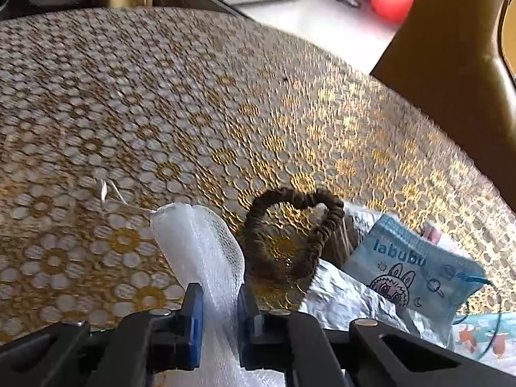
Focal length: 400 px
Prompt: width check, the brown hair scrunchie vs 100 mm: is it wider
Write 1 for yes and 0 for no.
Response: 0

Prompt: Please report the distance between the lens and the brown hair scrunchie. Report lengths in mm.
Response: 259

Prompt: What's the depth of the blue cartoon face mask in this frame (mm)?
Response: 229

